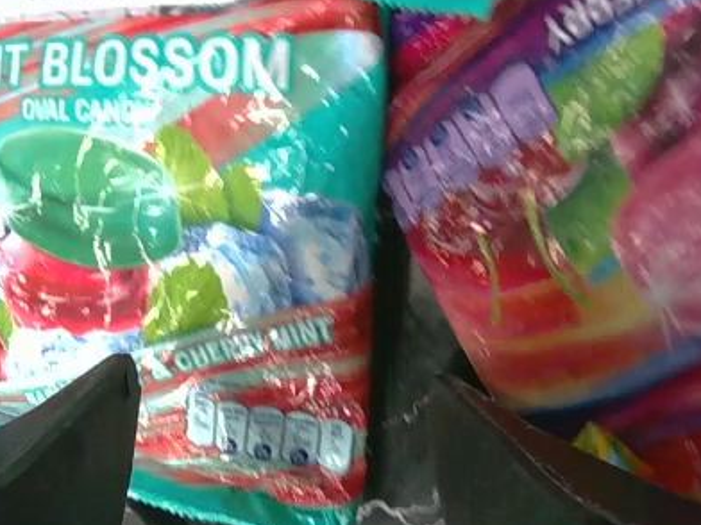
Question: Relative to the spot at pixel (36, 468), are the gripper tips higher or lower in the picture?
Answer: higher

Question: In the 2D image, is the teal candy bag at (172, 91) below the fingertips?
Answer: no

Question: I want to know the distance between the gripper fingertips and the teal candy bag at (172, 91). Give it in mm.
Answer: 66

